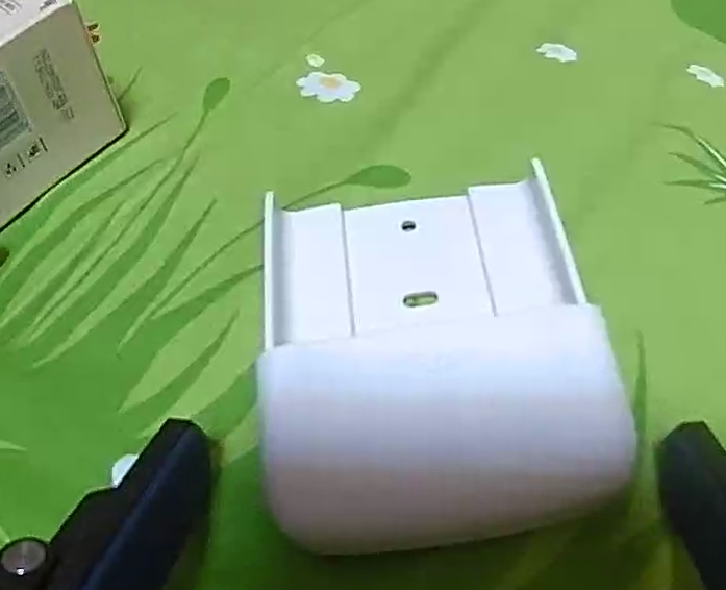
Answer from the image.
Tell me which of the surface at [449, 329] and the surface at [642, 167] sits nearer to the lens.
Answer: The surface at [449, 329].
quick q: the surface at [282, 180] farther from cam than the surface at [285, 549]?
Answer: Yes.
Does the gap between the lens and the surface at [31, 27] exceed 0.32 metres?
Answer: No.
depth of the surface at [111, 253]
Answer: 0.161 metres.
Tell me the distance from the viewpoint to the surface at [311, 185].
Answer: 0.166 metres.
